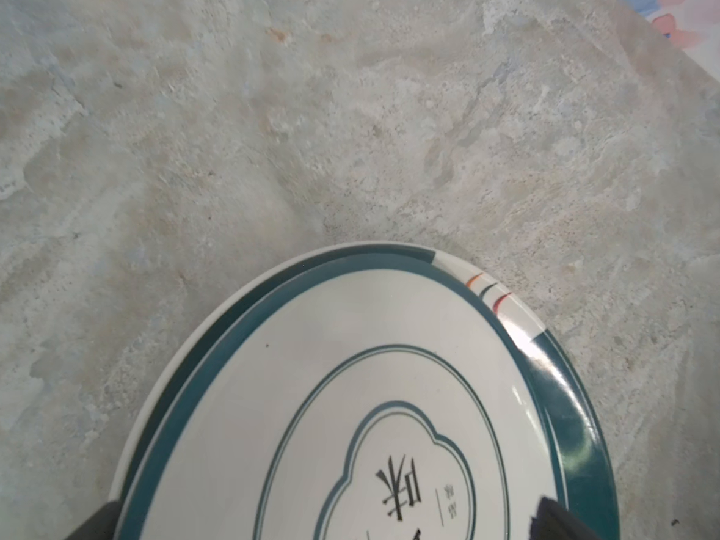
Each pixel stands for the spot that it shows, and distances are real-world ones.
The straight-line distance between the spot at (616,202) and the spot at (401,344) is 7.5 inches.
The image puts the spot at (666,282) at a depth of 10.5 inches.
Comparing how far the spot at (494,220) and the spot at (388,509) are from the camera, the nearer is the spot at (388,509).
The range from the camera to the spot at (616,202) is 10.5 inches.
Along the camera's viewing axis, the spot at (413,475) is 5.9 inches out.
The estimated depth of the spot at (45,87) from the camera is 6.1 inches.
